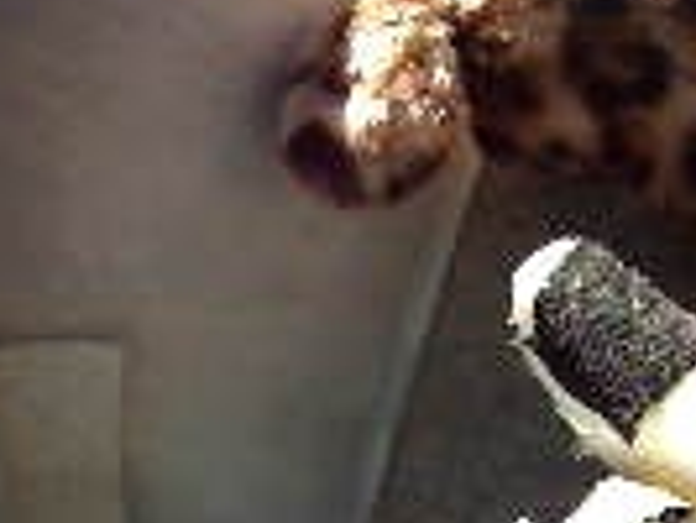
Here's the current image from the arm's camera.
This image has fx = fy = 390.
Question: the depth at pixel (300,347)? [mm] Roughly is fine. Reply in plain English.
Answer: The estimated depth of pixel (300,347) from the camera is 88 millimeters.

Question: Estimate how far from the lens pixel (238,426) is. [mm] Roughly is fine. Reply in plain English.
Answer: Pixel (238,426) lies at roughly 81 millimeters from the camera.

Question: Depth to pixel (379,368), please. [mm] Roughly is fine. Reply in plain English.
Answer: Pixel (379,368) has a depth from the camera of 107 millimeters.

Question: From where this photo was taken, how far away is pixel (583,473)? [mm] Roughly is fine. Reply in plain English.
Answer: The distance between the lens and pixel (583,473) is 77 millimeters.

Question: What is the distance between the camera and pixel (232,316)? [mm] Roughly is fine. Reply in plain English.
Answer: The z-distance from the camera to pixel (232,316) is 76 millimeters.

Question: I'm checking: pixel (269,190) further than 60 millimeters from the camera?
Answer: Yes

